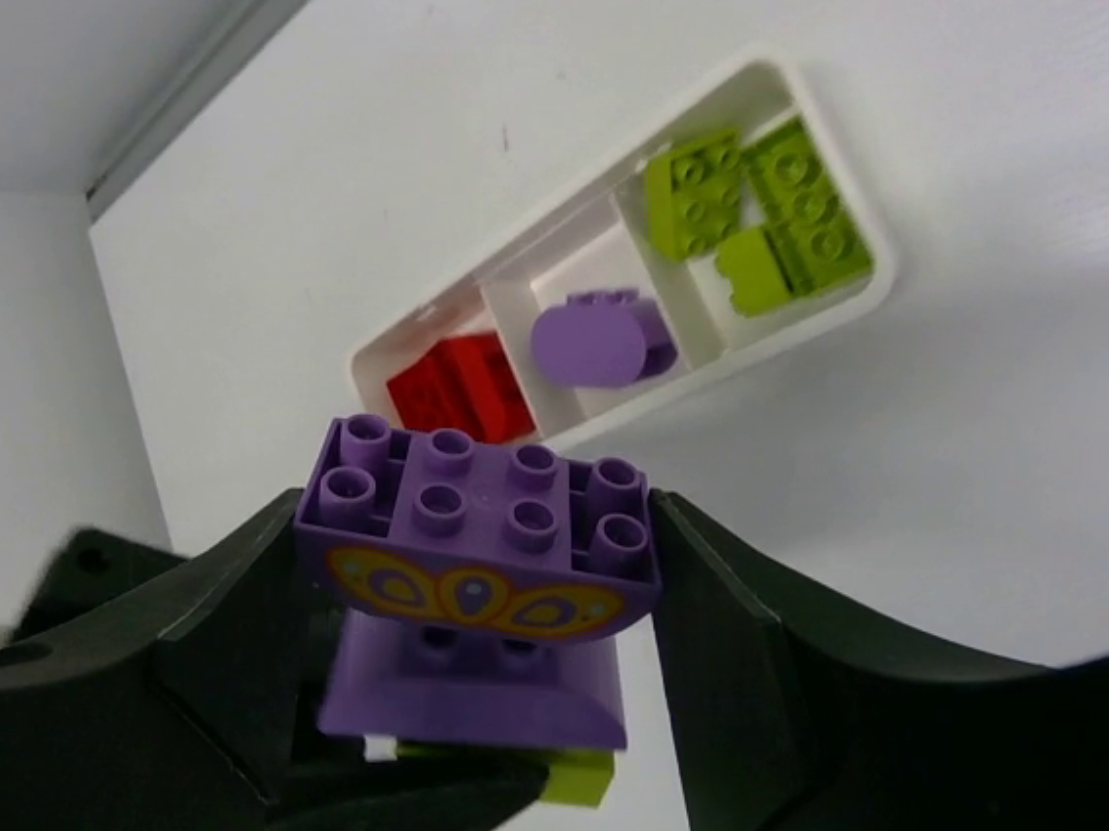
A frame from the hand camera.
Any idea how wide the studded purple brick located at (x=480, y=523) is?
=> About 1.3 in
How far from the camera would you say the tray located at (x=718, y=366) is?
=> About 11.2 in
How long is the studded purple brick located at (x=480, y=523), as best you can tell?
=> About 2.4 in
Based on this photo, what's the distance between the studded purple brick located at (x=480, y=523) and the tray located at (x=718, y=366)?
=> About 7.1 in
